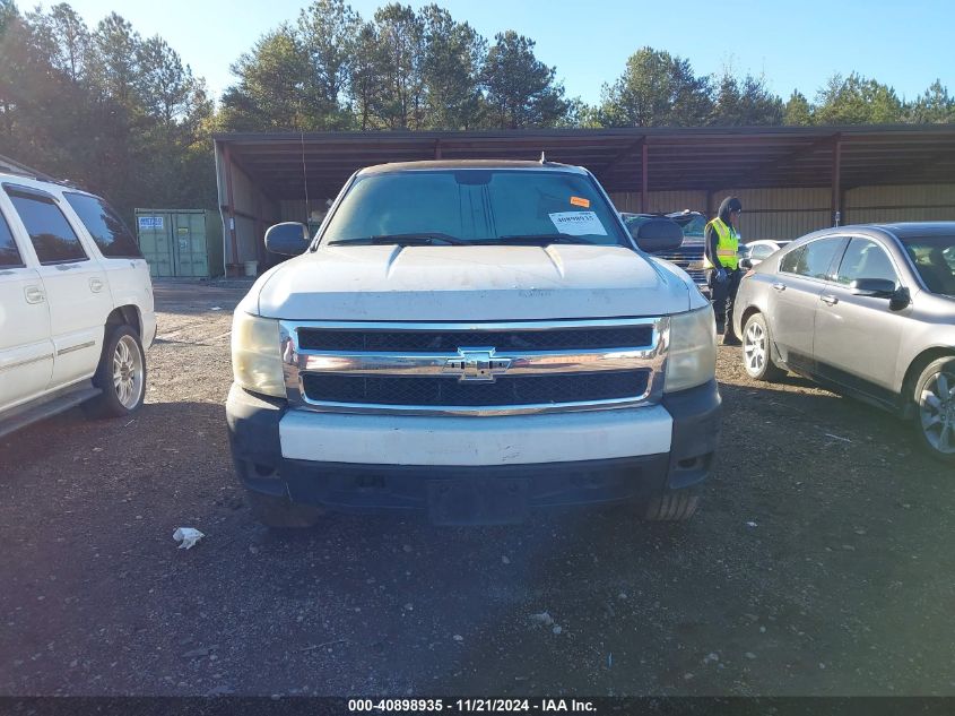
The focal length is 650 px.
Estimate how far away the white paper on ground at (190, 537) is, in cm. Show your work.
Opposite edges: (172, 535), (205, 535)
Real size ≈ 16.7 cm
Size in the image = 205 − 172 = 33 px
Distance = focal length × real size ÷ size in the image = 650 × 16.7 ÷ 33 = 328.9 cm
